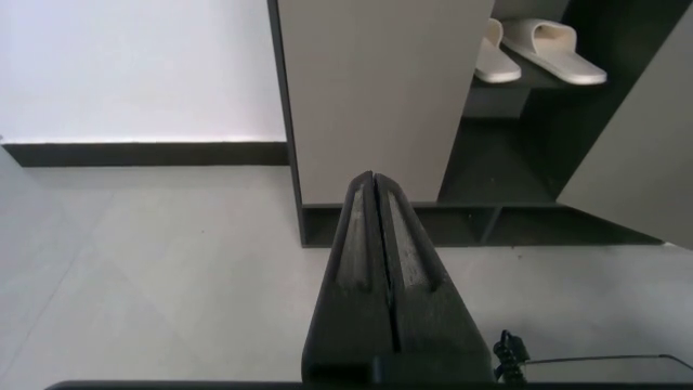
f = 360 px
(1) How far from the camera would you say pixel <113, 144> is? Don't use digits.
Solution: Ninety-two centimetres.
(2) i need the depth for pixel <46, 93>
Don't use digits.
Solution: Eighty-one centimetres.
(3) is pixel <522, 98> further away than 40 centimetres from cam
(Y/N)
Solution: Y.
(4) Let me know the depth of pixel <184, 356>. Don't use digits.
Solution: Sixty-six centimetres.
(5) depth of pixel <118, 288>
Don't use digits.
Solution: Seventy-four centimetres.
